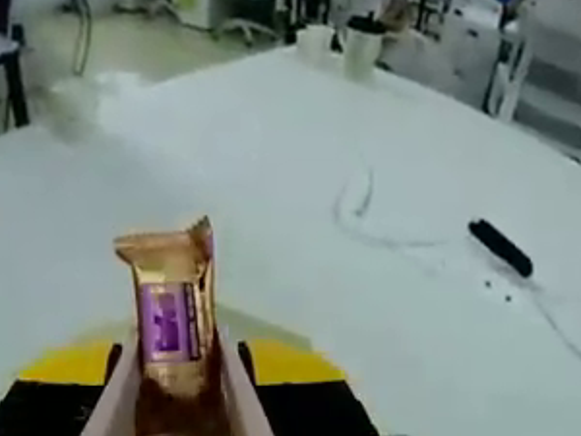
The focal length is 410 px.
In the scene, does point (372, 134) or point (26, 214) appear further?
point (372, 134)

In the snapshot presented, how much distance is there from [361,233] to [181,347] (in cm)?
40.4

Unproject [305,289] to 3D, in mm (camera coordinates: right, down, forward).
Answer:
(17, 74, 422)

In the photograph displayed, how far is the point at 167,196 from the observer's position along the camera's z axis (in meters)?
0.493

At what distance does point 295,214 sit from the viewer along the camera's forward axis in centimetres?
51.2

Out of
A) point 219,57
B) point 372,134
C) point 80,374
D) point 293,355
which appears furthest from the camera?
point 219,57

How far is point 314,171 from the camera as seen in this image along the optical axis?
1.958 ft

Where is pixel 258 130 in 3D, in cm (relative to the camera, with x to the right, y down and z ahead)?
(-5.1, -14.2, 66.0)

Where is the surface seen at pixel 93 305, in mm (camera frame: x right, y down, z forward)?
(-180, 88, 351)

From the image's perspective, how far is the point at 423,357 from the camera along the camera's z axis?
379 millimetres

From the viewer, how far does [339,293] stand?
0.427 meters

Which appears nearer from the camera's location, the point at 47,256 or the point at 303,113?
the point at 47,256

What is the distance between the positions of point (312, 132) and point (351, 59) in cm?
29.5

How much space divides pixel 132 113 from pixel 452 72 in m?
2.188

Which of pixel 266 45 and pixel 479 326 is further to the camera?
pixel 266 45

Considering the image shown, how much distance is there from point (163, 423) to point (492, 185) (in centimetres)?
67.9

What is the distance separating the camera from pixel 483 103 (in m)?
2.324

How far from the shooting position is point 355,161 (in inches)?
25.00

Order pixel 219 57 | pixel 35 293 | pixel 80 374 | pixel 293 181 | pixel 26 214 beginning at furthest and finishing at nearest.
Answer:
1. pixel 219 57
2. pixel 293 181
3. pixel 26 214
4. pixel 35 293
5. pixel 80 374

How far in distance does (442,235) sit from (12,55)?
2.450 ft

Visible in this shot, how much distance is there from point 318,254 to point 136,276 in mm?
350

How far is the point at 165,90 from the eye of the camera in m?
0.736

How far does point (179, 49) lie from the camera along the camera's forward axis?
3.165 m
